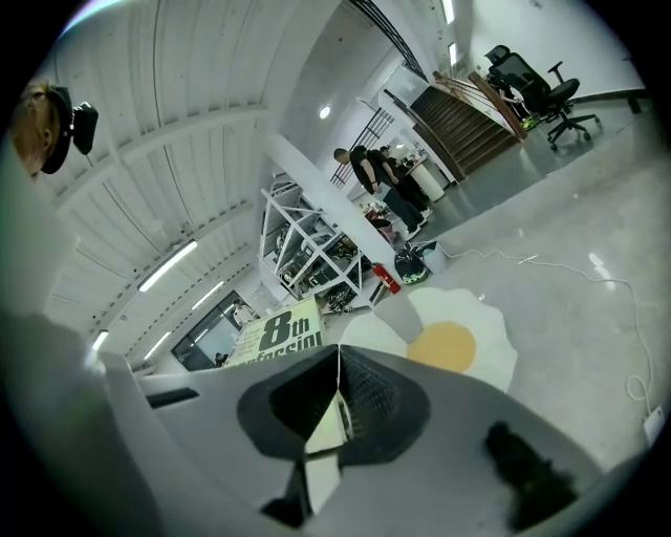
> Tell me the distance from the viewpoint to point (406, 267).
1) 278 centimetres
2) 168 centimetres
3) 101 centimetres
2
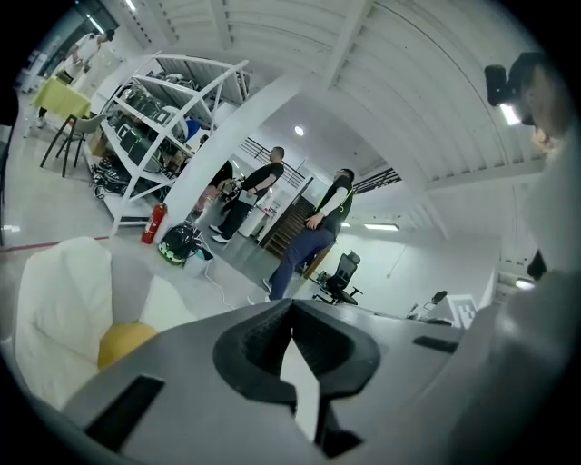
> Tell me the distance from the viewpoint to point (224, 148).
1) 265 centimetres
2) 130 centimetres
2
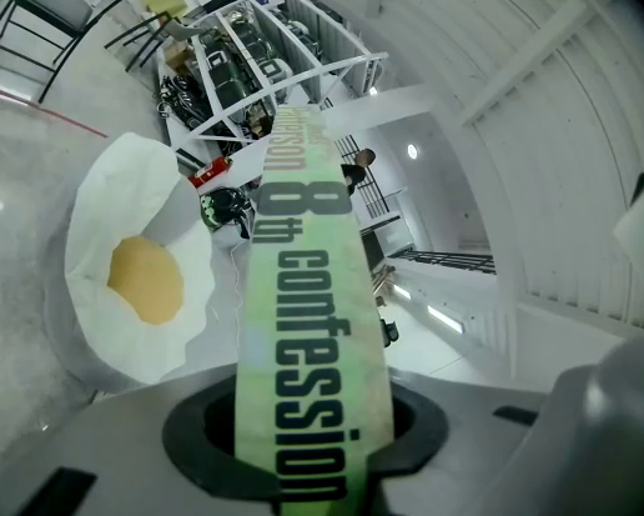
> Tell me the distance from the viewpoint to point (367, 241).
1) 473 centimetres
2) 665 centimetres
2
